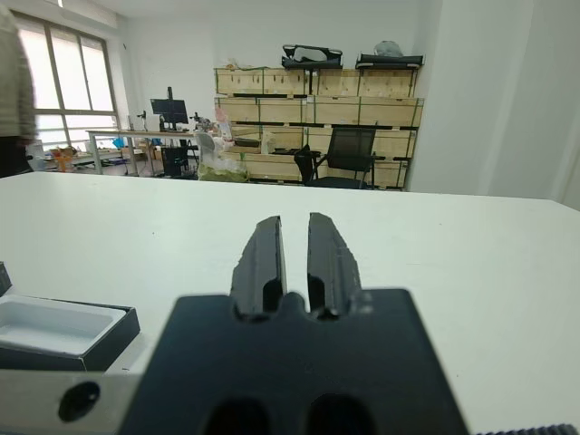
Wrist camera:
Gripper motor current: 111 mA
Input: depth of the spot at <416, 140>
In m, please. No need to be exact. Tell me briefly.
Output: Approximately 2.5 m.
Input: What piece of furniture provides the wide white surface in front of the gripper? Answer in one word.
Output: Table
Input: Can you tell me which is farther away, the spot at <247, 168> or the spot at <497, 318>? Tell me briefly.
Output: the spot at <247, 168>
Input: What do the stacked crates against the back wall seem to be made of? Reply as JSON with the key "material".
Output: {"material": "wood"}
Input: Measure how far the spot at <271, 114> and the spot at <118, 48> are from each other. In m, please. No need to be exact. Answer in a sentence.
Output: They're about 3.1 m apart.
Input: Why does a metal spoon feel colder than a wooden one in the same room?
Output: Metal conducts heat away from your hand faster than wood does.
Input: How far are the box at <53, 331> and the spot at <247, 168> from each other in m? No need to be exact. Tell me briefly.
Output: About 2.7 m.
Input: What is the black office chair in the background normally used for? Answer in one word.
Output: Sitting
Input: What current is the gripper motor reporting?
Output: The gripper motor is reporting a current of 111 mA.
